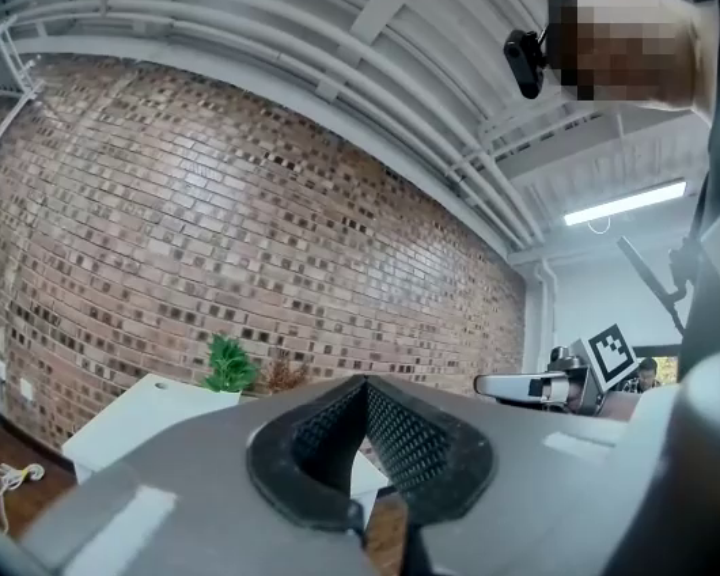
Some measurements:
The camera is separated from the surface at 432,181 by 1.63 m.
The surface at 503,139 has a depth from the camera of 1.25 m.
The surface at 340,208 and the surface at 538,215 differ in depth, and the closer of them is the surface at 340,208.
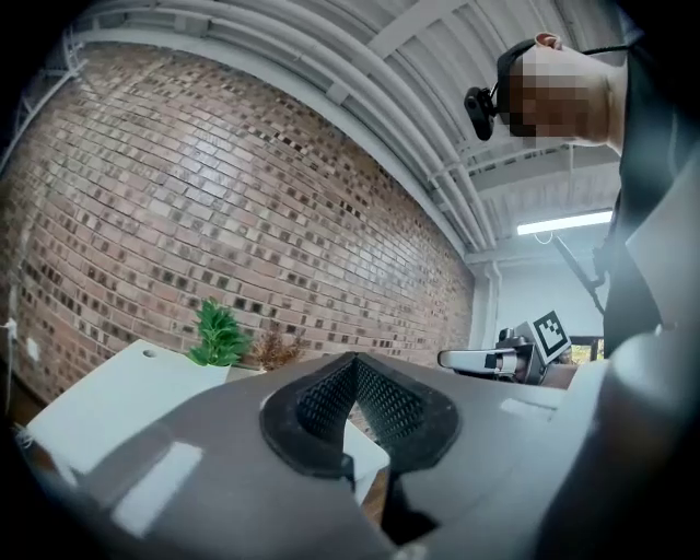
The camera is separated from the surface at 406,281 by 1.35 m.
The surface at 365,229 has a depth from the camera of 1.09 m.
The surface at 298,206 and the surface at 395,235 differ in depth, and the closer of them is the surface at 298,206.
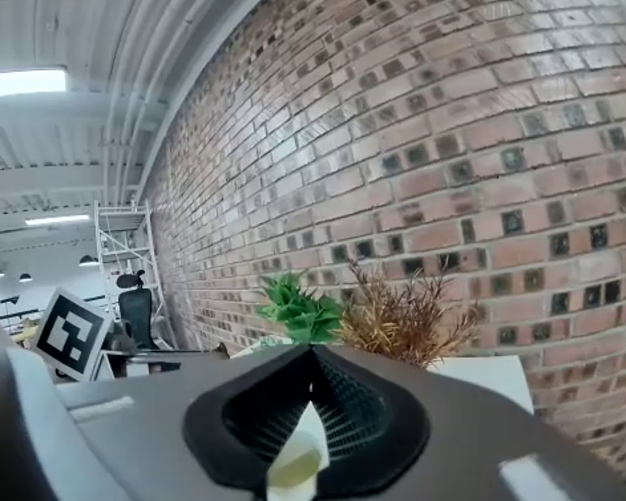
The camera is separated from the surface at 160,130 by 1.56 m.
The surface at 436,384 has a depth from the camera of 0.06 m.
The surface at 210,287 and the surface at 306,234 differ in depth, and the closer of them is the surface at 306,234.
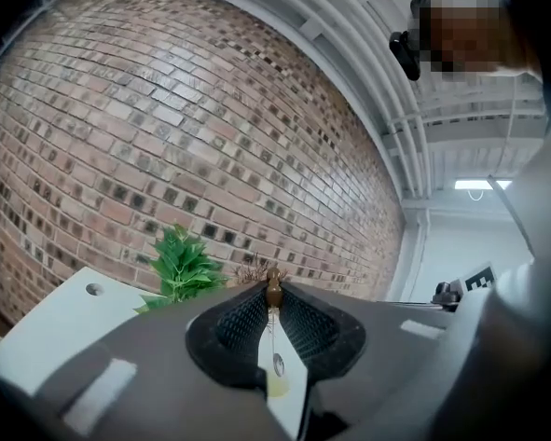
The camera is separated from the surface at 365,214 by 1.12 m.
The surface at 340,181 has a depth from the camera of 0.86 m.
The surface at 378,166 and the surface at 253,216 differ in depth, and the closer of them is the surface at 253,216.
